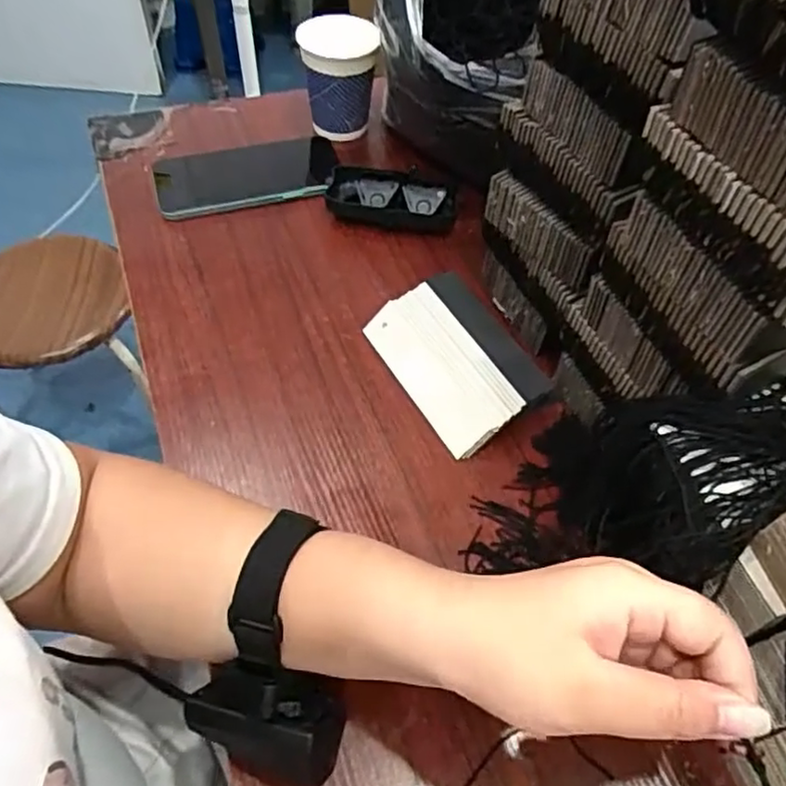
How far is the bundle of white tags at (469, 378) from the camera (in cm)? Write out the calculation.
Opposite edges: (392, 299), (497, 432)
Real span ≈ 11.8 cm
Apparent span = √((497 - 392)² + (432 - 299)²) = 169 px
Focal length ≈ 650 px
Distance = focal length × real span / apparent span = 650 × 11.8 / 169 = 45.4 cm
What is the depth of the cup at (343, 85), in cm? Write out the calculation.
Opposite edges: (337, 14), (337, 142)
Real span ≈ 11.7 cm
Apparent span = 142 - 14 = 128 px
Distance = focal length × real span / apparent span = 650 × 11.7 / 128 = 59.4 cm
